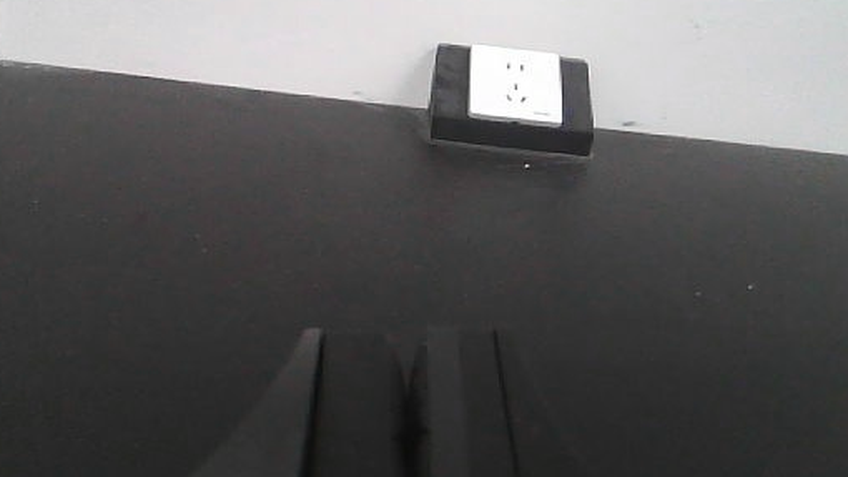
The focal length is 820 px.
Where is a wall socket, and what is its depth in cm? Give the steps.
Pixel: (514, 85)
Endpoints: (469, 81), (560, 89)
Apparent span = √((560 - 469)² + (89 - 81)²) = 91 px
Physical span ≈ 8.5 cm
Distance = focal length × physical span / apparent span = 820 × 8.5 / 91 = 76.6 cm
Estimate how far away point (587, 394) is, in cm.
41.4
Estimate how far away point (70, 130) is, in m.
0.65
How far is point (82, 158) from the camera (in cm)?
60.2
